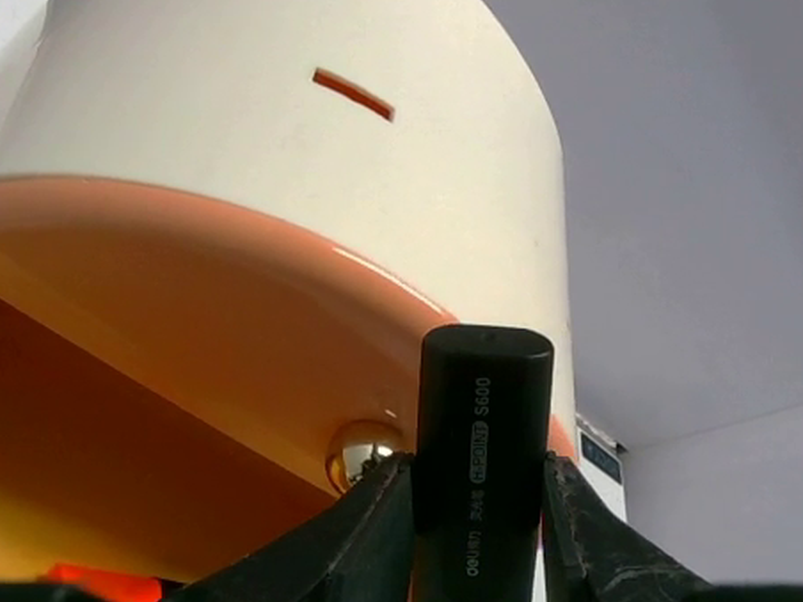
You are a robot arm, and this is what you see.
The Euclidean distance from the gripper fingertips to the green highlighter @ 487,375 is 2.9 cm.
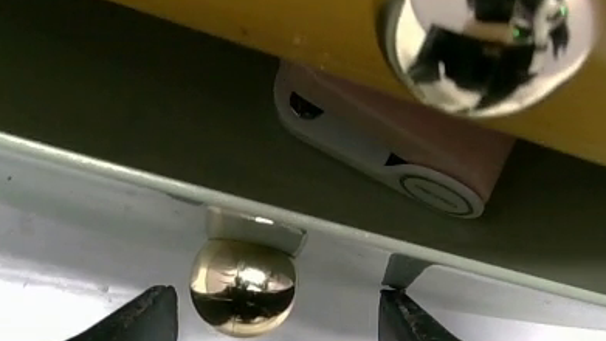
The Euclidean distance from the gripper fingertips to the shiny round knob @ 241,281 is 1.9 cm.
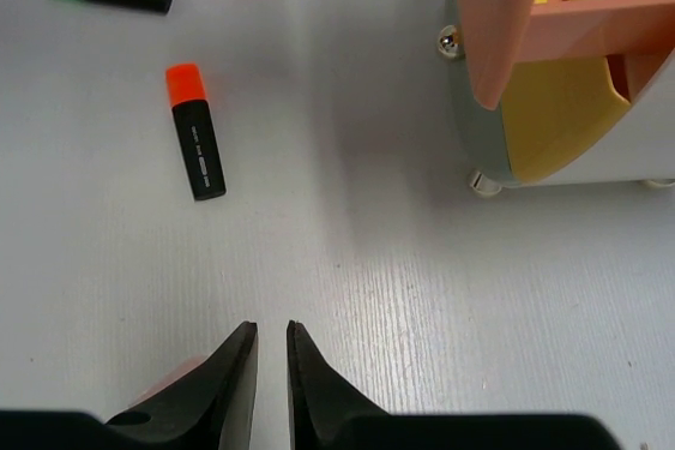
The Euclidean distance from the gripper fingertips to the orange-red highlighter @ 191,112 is 25.1 cm.
